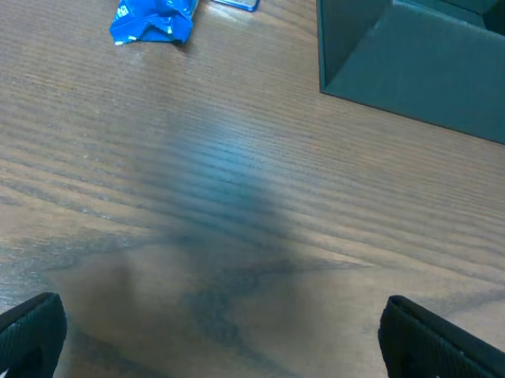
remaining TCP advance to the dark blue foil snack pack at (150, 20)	18.5 centimeters
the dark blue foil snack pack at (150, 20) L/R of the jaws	left
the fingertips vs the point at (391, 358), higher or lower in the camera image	higher
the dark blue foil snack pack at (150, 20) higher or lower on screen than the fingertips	higher
